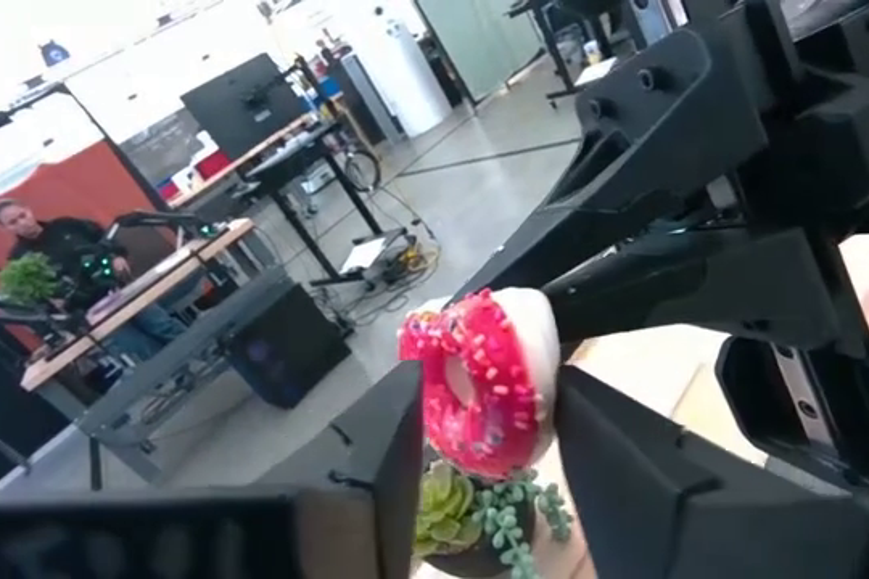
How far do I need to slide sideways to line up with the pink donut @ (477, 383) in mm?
Probably 4 mm left.
